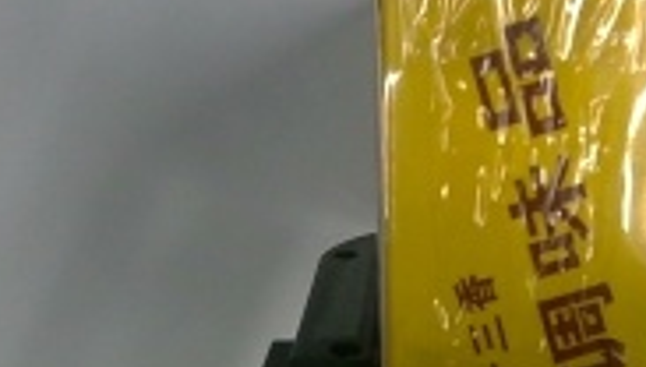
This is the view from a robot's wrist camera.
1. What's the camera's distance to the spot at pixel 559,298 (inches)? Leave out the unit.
2.7
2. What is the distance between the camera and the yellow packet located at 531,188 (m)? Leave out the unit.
0.068
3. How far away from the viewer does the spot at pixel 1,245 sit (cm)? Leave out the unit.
19.6
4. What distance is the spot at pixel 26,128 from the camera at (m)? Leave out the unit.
0.191
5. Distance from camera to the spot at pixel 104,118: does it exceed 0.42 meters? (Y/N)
N
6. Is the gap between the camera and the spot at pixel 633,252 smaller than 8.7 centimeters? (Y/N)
Y
